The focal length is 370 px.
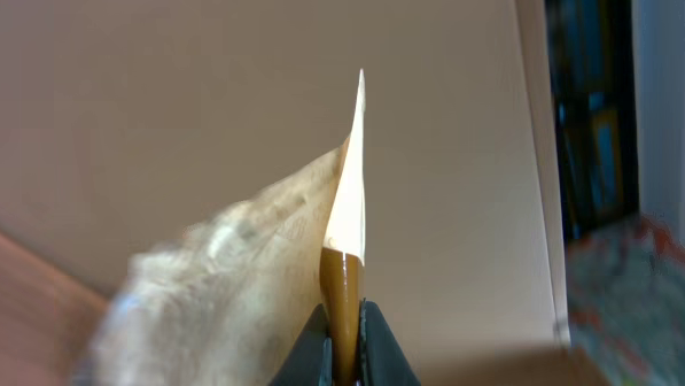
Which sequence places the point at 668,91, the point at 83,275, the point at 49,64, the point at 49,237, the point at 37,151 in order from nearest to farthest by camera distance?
1. the point at 49,64
2. the point at 37,151
3. the point at 49,237
4. the point at 83,275
5. the point at 668,91

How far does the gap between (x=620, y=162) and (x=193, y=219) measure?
2.247 metres

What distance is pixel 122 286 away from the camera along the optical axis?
633 millimetres

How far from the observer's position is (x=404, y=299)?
0.741 meters

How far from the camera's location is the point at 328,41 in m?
0.444

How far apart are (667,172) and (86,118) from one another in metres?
2.366

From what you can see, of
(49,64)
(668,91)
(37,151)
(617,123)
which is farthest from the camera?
(617,123)

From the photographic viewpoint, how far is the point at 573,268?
214.0 cm

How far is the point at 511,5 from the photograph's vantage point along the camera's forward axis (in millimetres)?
443

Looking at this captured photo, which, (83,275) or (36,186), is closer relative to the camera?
(36,186)

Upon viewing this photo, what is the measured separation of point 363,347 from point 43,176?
1.948 feet

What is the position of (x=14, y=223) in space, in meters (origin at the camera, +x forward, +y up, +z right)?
(0.537, -0.044, -0.471)

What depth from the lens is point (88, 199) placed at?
53.0cm

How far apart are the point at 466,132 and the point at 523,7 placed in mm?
173

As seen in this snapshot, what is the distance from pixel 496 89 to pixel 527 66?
0.155 ft

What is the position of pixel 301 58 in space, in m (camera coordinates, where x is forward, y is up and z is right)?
(0.452, 0.164, -0.050)

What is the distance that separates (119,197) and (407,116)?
42.5 centimetres

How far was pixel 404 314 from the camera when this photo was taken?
767mm

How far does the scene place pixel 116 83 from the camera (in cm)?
44.5

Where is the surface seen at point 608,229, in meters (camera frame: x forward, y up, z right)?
(2.189, -0.217, 1.597)

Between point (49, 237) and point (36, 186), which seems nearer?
point (36, 186)

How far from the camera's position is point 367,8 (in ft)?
1.400

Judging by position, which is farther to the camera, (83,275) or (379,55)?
(83,275)
